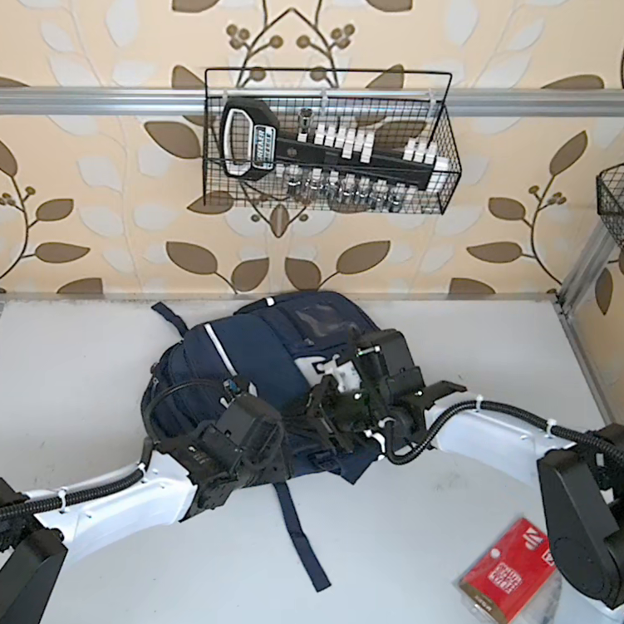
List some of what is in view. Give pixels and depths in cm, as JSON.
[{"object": "socket set black rail", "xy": [250, 145], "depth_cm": 88.1}]
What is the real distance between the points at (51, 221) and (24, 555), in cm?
81.7
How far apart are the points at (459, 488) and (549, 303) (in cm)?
49.5
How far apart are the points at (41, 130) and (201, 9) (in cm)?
32.8
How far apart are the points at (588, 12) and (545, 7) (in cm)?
6.2
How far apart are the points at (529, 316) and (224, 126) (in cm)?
72.9
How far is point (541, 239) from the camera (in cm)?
115.9
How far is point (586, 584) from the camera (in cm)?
52.0
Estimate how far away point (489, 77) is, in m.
0.924
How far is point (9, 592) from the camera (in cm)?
44.6
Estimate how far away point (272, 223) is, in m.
1.139
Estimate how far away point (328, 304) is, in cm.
113.8
